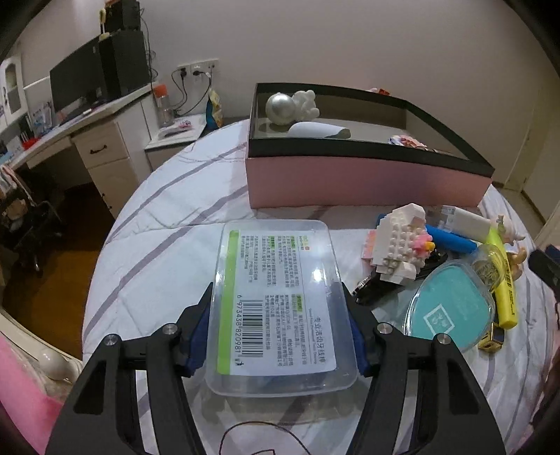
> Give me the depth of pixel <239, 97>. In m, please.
Roughly 1.078 metres from the viewpoint.
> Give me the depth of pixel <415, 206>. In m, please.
Roughly 0.094 metres from the viewpoint.
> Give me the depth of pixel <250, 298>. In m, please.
Roughly 0.086 metres from the viewpoint.
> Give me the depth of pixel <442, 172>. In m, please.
Roughly 0.145 metres from the viewpoint.
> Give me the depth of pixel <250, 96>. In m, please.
Roughly 1.082 metres from the viewpoint.
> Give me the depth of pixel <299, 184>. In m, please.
Roughly 0.154 metres from the viewpoint.
